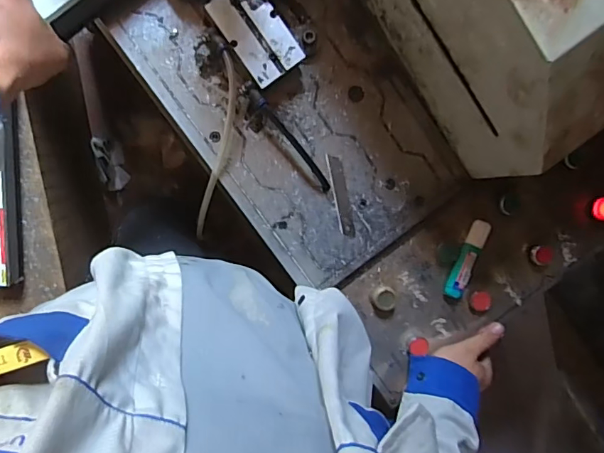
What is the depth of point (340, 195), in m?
0.590
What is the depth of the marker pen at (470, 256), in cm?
61.4
